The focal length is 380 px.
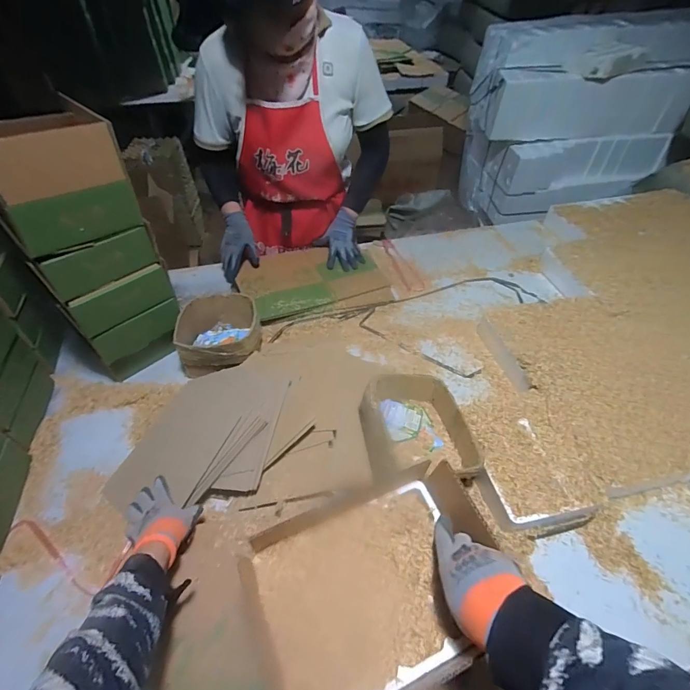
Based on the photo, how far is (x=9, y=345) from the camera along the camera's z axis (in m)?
0.788

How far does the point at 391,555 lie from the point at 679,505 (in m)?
0.636

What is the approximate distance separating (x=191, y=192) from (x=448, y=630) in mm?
2805

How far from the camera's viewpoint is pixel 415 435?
783 millimetres

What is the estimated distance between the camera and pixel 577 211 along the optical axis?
4.356 ft

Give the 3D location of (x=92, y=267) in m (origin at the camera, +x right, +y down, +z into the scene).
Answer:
(-0.484, -0.148, 0.733)

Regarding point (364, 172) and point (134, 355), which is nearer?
point (134, 355)

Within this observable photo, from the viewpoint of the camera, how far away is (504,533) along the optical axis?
67.3 cm

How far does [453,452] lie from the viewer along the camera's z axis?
0.773 meters

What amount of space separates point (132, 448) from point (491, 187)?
200.8 cm

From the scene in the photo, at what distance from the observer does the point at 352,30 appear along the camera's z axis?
952 mm

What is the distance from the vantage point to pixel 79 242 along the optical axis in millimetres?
692

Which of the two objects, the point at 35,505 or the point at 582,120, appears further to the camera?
the point at 582,120

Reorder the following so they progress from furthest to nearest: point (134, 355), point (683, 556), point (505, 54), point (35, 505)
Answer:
point (505, 54)
point (134, 355)
point (35, 505)
point (683, 556)

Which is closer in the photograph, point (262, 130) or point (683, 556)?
point (683, 556)

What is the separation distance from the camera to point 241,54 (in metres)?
0.916

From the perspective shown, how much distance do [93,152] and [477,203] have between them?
187.2 cm

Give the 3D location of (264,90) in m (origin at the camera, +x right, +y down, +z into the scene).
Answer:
(-0.192, -0.610, 0.919)

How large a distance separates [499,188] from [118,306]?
184.2cm

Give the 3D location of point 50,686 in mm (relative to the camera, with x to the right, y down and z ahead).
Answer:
(-253, 293, 329)

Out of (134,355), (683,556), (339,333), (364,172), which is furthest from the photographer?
(364,172)

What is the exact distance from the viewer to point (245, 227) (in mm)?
1112

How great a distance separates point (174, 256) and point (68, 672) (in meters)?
1.814
